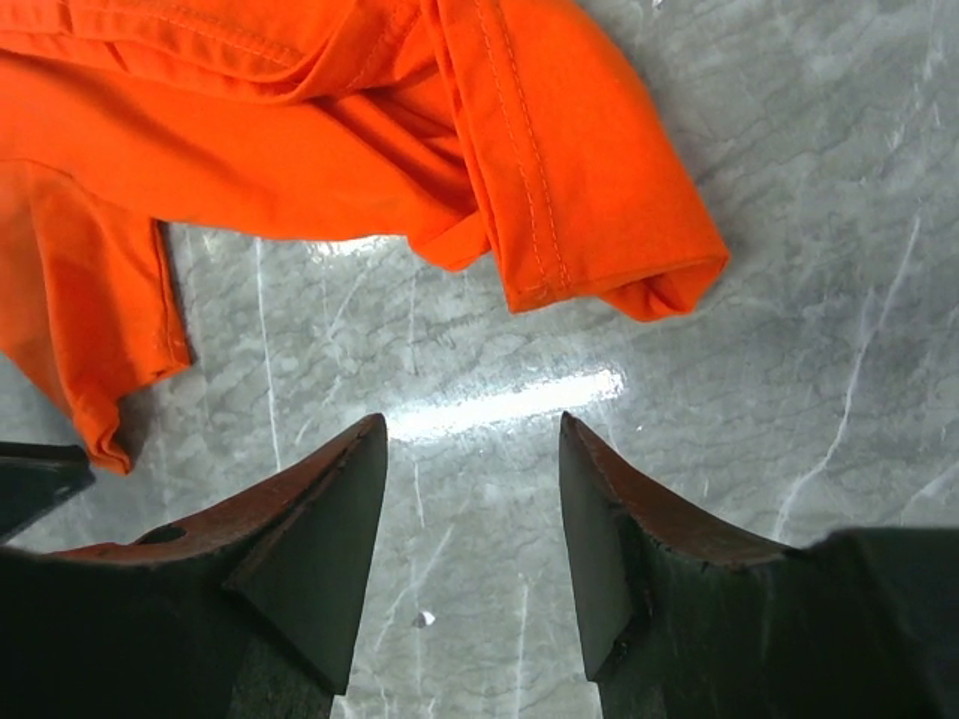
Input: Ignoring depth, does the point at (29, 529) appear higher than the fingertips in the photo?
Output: no
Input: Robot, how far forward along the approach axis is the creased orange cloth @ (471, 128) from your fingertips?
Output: 7.7 cm
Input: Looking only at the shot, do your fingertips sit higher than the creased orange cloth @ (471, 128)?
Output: no
